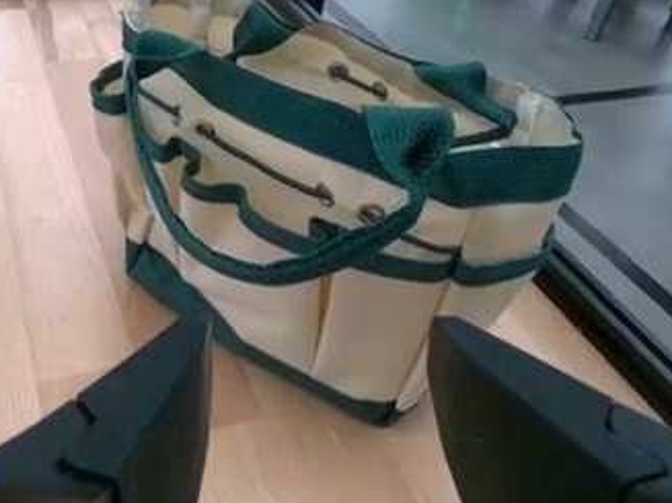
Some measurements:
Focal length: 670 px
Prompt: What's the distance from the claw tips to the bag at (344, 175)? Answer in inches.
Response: 5.0 in

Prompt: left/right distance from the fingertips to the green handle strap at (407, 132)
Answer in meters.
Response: right 0.032 m

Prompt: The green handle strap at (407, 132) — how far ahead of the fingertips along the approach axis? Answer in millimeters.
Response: 107 mm

